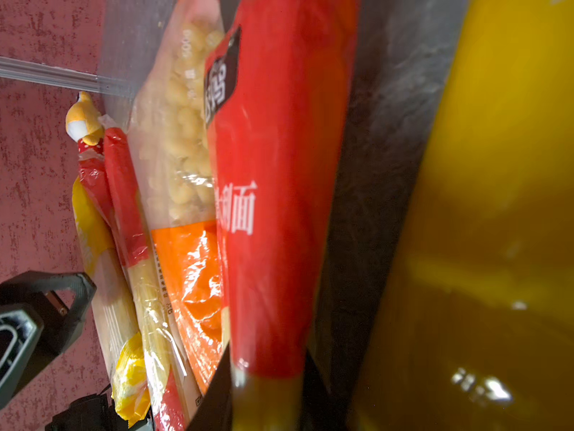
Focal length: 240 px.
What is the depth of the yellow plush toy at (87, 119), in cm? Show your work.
True size ≈ 9.3 cm
Edges: (75, 140), (95, 107)
Size in pixels = √((95 − 75)² + (140 − 107)²) = 39 px
Distance from the camera = focal length × true size / size in pixels = 240 × 9.3 / 39 = 57.2 cm
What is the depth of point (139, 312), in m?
0.190
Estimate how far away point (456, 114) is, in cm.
6.0
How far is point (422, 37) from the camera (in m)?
0.077
